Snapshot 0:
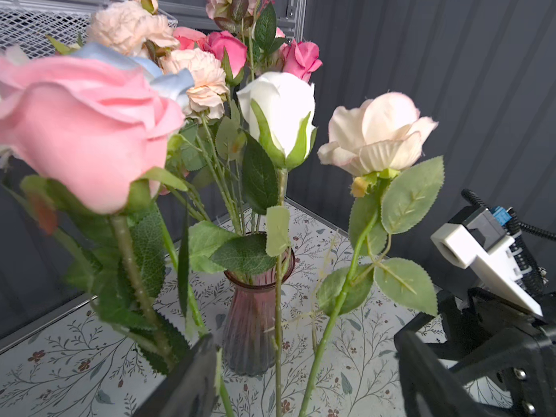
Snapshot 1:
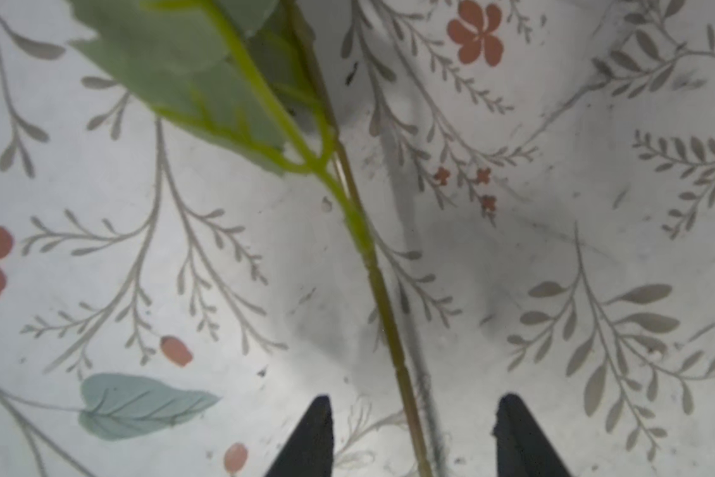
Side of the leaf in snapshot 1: left.
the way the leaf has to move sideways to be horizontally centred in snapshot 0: left.
